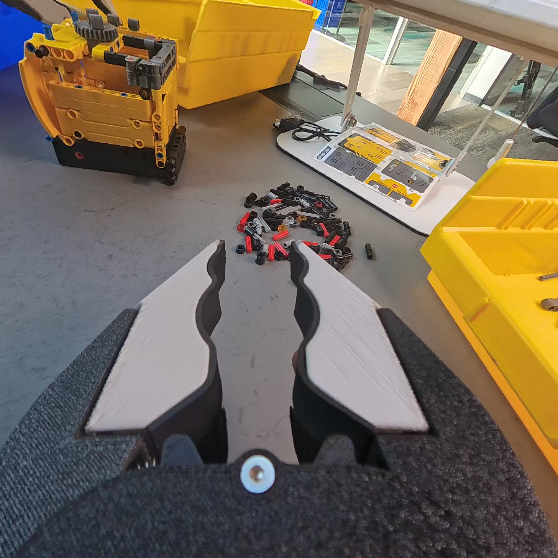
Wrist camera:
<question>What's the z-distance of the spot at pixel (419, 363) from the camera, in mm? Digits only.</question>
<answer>79</answer>
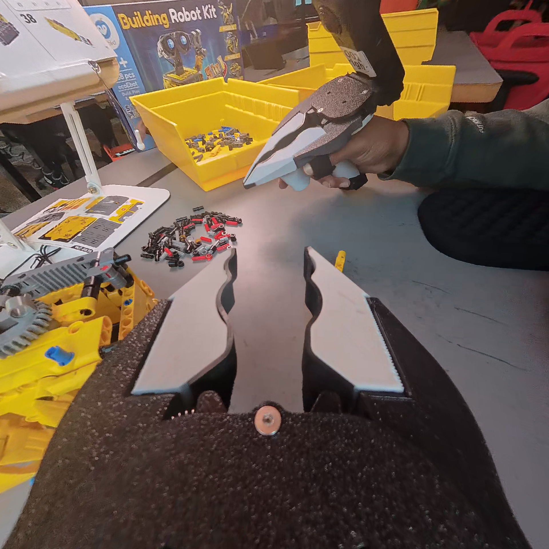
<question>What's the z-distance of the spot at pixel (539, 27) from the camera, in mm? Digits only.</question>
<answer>696</answer>
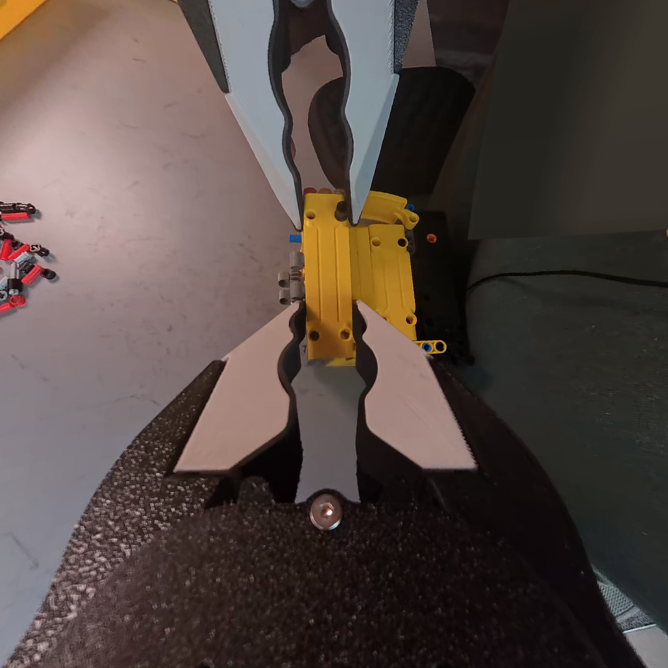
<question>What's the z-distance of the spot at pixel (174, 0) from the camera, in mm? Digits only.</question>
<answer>271</answer>
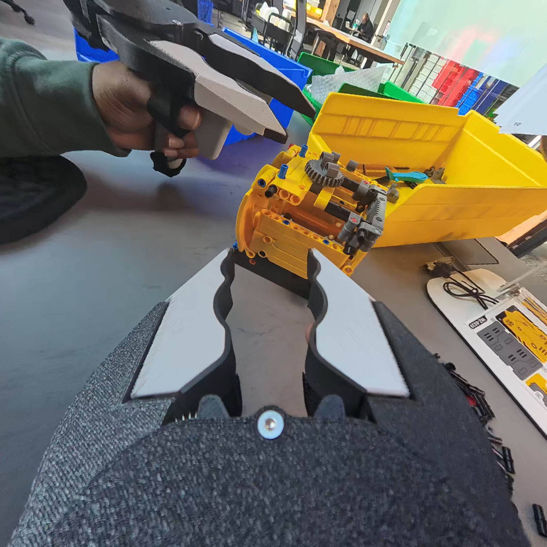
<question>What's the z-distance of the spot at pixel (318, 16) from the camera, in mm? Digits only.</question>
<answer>3863</answer>
